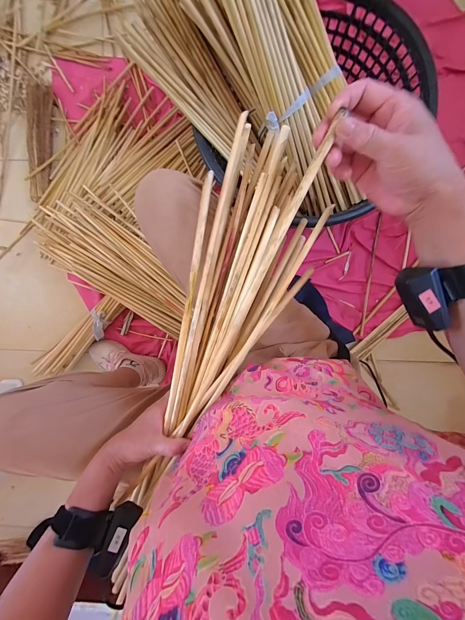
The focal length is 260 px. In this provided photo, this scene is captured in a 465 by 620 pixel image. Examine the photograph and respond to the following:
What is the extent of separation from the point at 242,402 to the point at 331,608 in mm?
174

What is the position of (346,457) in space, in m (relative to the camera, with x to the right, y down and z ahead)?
(0.078, 0.102, 0.176)

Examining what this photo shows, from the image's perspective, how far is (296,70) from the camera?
0.464 metres

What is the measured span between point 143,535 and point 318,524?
6.23 inches

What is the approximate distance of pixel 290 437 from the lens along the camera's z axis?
215 millimetres

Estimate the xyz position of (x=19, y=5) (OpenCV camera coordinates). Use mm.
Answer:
(-636, -908, 764)

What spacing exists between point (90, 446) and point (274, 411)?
31.5cm

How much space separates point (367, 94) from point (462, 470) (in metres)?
0.296

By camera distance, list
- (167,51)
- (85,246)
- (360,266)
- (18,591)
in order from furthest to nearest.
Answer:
1. (360,266)
2. (85,246)
3. (167,51)
4. (18,591)

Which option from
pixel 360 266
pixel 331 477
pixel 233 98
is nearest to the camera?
pixel 331 477

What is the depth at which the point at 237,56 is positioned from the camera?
0.454m

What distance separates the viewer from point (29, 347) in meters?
0.886

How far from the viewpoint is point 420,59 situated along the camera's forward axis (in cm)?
51.9

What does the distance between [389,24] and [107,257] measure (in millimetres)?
824

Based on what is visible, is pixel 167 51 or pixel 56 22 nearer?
pixel 167 51

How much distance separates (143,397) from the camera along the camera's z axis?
0.469 meters

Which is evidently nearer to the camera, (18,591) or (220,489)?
(220,489)

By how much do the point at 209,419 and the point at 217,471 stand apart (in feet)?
0.259

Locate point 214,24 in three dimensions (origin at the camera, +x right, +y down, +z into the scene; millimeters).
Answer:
(-30, -474, 425)

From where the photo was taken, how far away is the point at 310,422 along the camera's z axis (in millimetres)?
212

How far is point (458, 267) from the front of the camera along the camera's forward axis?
24.7 centimetres

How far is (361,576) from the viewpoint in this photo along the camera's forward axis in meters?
0.128

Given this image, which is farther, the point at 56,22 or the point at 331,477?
the point at 56,22
